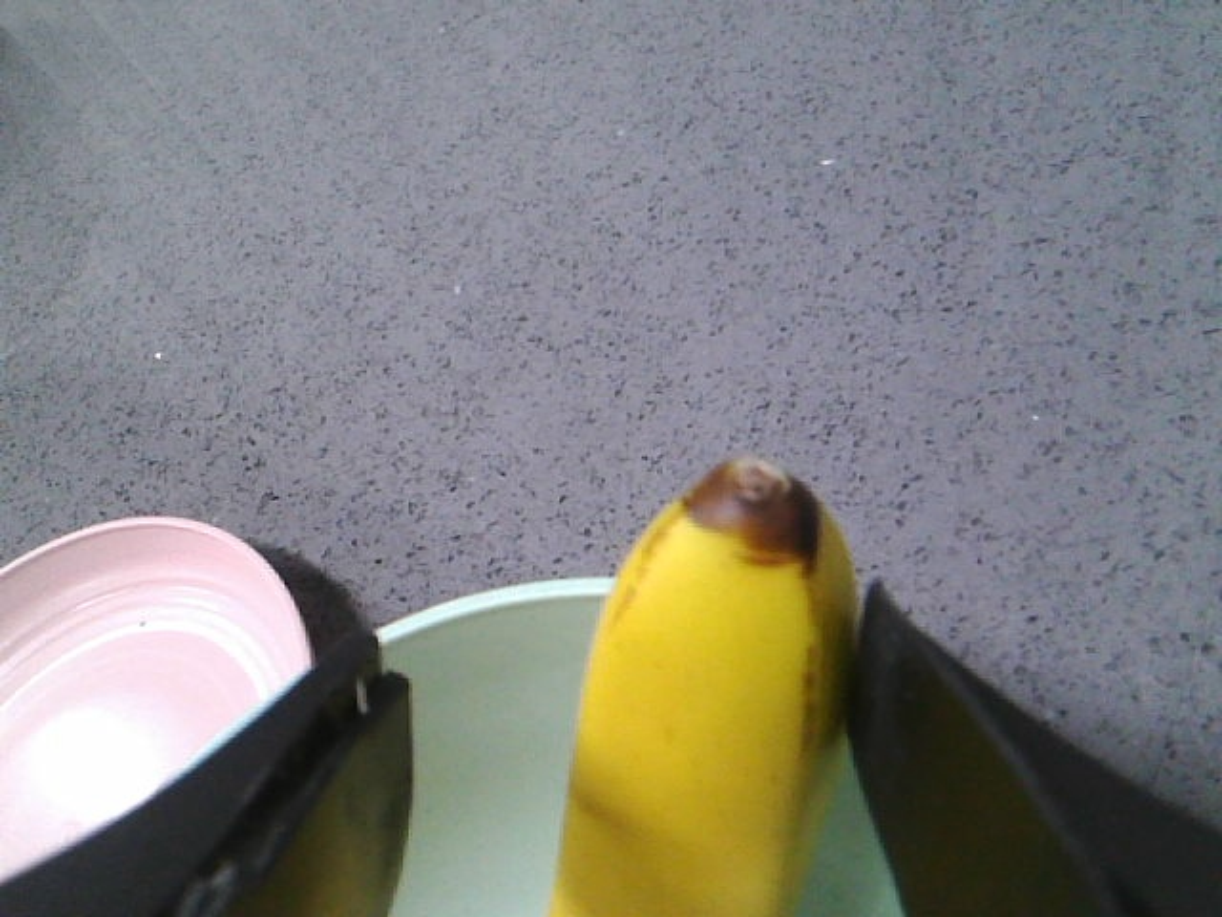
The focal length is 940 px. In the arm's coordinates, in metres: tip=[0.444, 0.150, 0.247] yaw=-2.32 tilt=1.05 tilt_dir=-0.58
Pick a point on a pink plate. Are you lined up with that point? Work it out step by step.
Pink plate: at (149, 631)
Spot straight below the gripper: (629, 694)
Offset right in the image ≈ -0.204 m
Offset up in the image ≈ 0.101 m
Image right, in the arm's axes = (cos(yaw), sin(yaw)) = (cos(-2.32), sin(-2.32)) = (-0.681, -0.732)
Image up, in the arm's axes = (-sin(yaw), cos(yaw)) = (0.732, -0.681)
Move = offset right × image right + offset up × image up = -0.204 × (-0.681, -0.732) + 0.101 × (0.732, -0.681) = (0.213, 0.081) m
Target = tip + move = (0.444, 0.150) + (0.213, 0.081) = (0.657, 0.231) m
Distance to move = √(0.213² + 0.081²) = 0.228 m
Lined up (within 0.02 m)? 0.228 ≥ 0.02, so no
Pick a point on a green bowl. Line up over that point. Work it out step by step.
Green bowl: at (493, 660)
Spot straight below the gripper: (629, 694)
Offset right in the image ≈ -0.043 m
Offset up in the image ≈ 0.033 m
Image right, in the arm's axes = (cos(yaw), sin(yaw)) = (cos(-2.32), sin(-2.32)) = (-0.681, -0.732)
Image up, in the arm's axes = (-sin(yaw), cos(yaw)) = (0.732, -0.681)
Move = offset right × image right + offset up × image up = -0.043 × (-0.681, -0.732) + 0.033 × (0.732, -0.681) = (0.053, 0.009) m
Target = tip + move = (0.444, 0.150) + (0.053, 0.009) = (0.497, 0.159) m
Distance to move = √(0.053² + 0.009²) = 0.054 m
Lined up already (within 0.02 m)? 0.054 ≥ 0.02, so no
